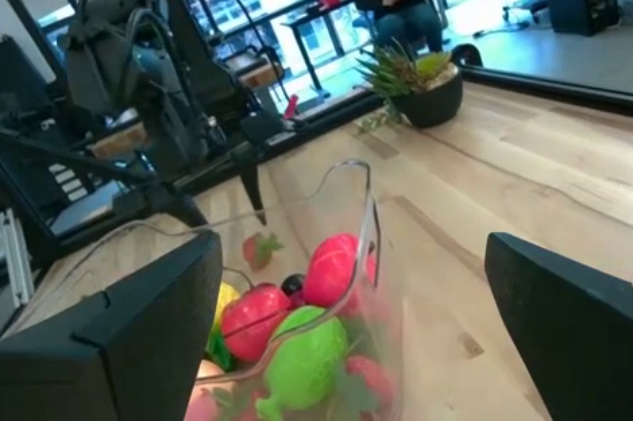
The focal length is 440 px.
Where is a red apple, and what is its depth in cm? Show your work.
Position in the image: (255, 313)
Opposite edges: (231, 351), (273, 285)
Size in pixels = sqrt((273 - 231)**2 + (351 - 285)**2) = 78 px
Actual size ~ 5.2 cm
Depth = focal length * actual size / size in pixels = 440 * 5.2 / 78 = 29.3 cm
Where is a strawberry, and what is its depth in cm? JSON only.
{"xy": [361, 366], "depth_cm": 23.9}
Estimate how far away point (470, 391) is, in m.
0.249
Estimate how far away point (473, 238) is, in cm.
36.6
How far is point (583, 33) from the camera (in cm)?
317.3
